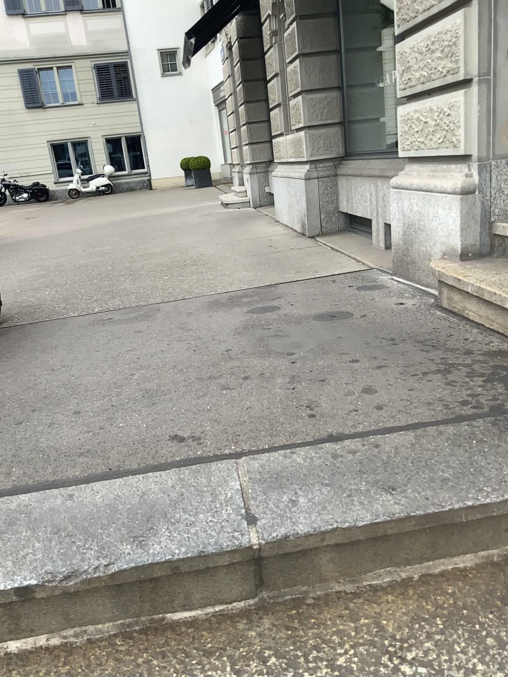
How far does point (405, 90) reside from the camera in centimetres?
308

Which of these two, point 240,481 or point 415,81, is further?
point 415,81

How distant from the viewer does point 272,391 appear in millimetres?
1890

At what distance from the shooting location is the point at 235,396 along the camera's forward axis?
6.17 ft

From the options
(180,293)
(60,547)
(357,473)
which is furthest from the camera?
(180,293)

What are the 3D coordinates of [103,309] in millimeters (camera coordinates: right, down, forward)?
(-986, -143, 3705)

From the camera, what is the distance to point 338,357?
2.15 metres

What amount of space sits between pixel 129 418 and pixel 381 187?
304 cm

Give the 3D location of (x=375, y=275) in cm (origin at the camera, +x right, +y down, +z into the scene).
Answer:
(81, -37, 369)

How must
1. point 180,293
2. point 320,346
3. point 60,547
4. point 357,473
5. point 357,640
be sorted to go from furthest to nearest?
point 180,293, point 320,346, point 357,473, point 60,547, point 357,640

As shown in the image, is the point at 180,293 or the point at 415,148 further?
the point at 180,293

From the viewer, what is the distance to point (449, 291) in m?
2.58

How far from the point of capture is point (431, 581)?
3.94ft

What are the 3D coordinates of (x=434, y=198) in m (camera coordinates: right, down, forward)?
(0.92, -0.67, 2.85)

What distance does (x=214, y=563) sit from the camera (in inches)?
45.5

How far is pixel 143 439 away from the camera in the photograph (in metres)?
1.63

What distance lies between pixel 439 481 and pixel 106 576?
29.2 inches

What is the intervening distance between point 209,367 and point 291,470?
0.91 m

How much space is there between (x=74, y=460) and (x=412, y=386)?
3.42 ft

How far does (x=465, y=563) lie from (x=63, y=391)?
151cm

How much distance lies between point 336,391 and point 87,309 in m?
2.44

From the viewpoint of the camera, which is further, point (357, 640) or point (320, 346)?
point (320, 346)

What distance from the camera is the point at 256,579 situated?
1210 millimetres
